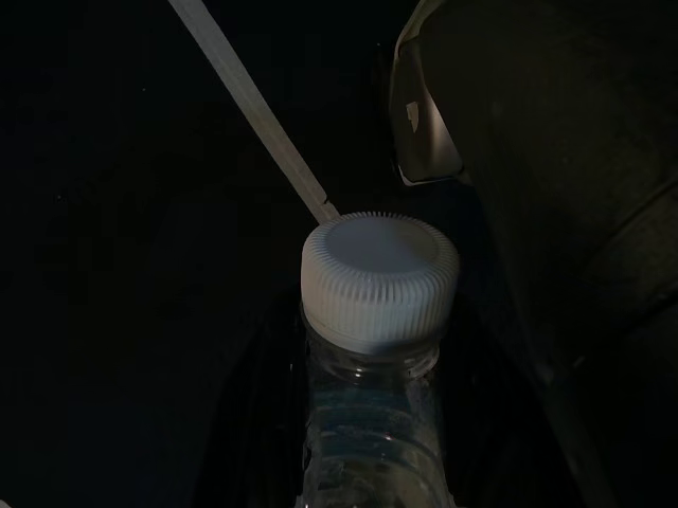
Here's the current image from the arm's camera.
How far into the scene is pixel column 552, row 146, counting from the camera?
I'd estimate 97 mm.
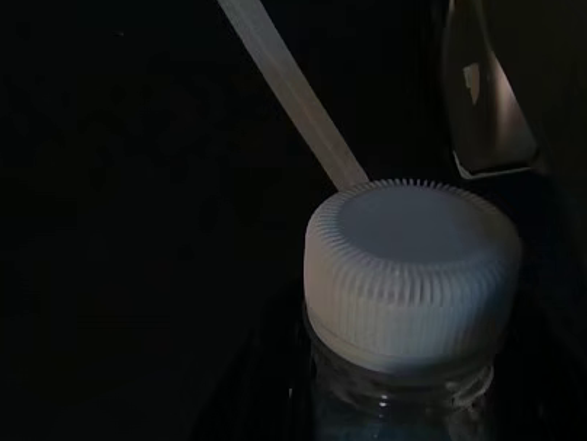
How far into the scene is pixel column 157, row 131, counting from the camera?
I'd estimate 420 mm.
